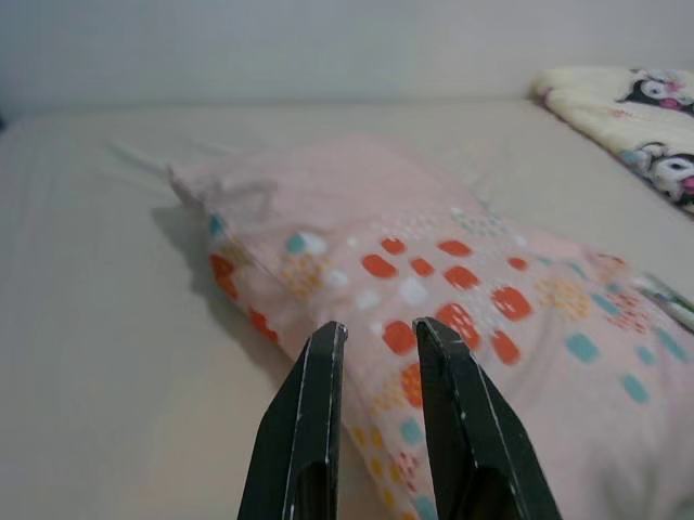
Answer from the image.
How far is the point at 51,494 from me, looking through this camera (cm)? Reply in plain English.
From the viewpoint of this photo, the point at 51,494 is 39.8 cm away.
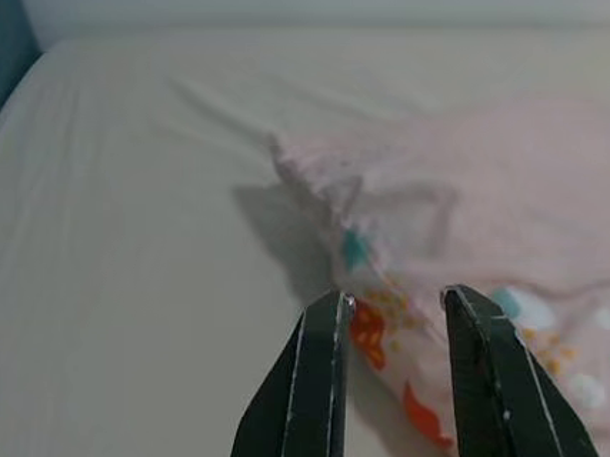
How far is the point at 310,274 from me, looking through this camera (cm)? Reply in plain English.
From the viewpoint of this photo, the point at 310,274 is 55.0 cm away.
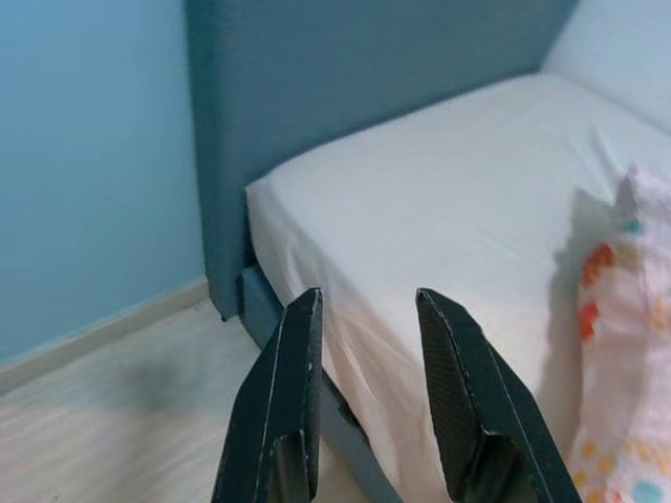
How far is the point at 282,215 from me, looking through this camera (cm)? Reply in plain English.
From the viewpoint of this photo, the point at 282,215 is 58.1 cm away.
